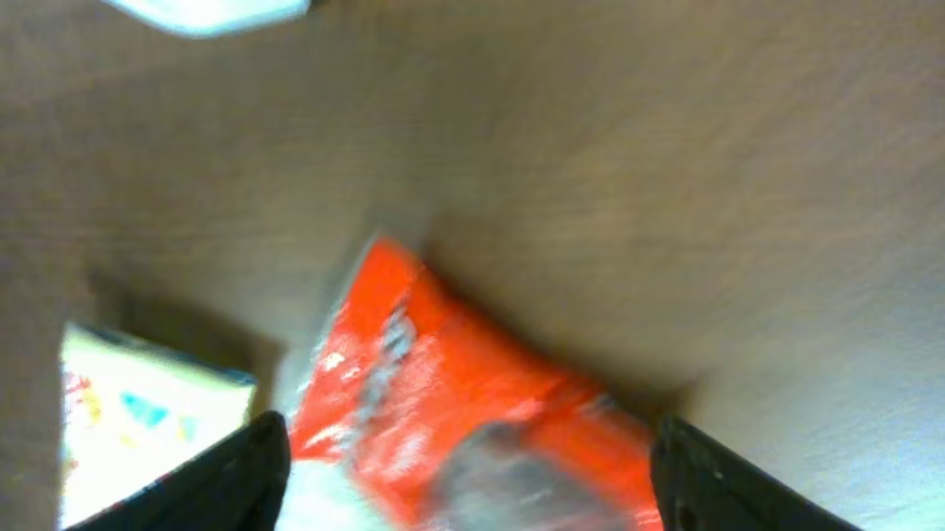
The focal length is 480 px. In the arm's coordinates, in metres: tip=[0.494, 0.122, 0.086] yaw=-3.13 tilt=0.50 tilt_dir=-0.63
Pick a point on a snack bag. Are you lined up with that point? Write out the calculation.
Snack bag: at (477, 437)
Spot straight below the gripper: (569, 325)
Offset right in the picture ≈ -0.021 m
Offset up in the picture ≈ -0.032 m
Picture right, in the arm's axes = (cos(yaw), sin(yaw)) = (cos(-3.13), sin(-3.13)) = (-1.000, -0.012)
Picture up, in the arm's axes = (-sin(yaw), cos(yaw)) = (0.012, -1.000)
Move = offset right × picture right + offset up × picture up = -0.021 × (-1.000, -0.012) + (-0.032) × (0.012, -1.000) = (0.021, 0.032) m
Target = tip + move = (0.494, 0.122) + (0.021, 0.032) = (0.515, 0.154) m
Distance to move = √(0.021² + 0.032²) = 0.038 m
Lined up (within 0.02 m)? 0.038 ≥ 0.02, so no
